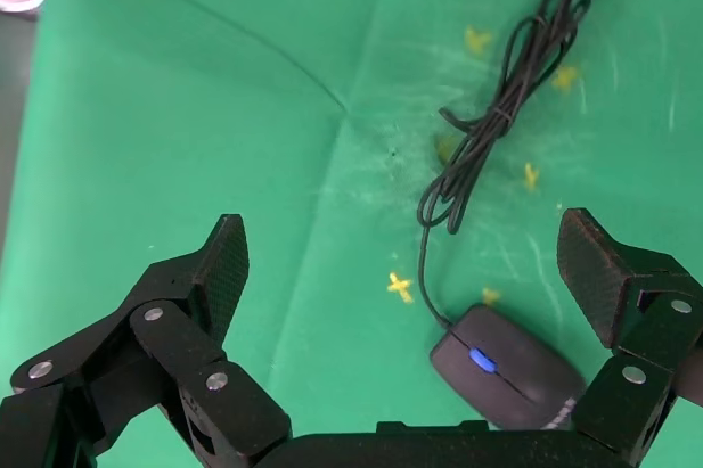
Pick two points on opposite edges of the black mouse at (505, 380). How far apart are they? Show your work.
Physical size: about 5.9 cm
Edges: (479, 411), (539, 340)
Size in the image = sqrt((539 - 479)^2 + (411 - 340)^2) = 93 px
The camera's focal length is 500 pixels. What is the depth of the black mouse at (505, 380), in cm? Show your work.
Distance = focal length * physical size / size in the image = 500 * 5.9 / 93 = 31.7 cm
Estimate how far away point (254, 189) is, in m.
0.279
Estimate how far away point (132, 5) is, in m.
0.248
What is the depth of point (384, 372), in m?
0.320
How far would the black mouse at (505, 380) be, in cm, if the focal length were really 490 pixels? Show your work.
Distance = focal length * physical size / size in the image = 490 * 5.9 / 93 = 31.1 cm
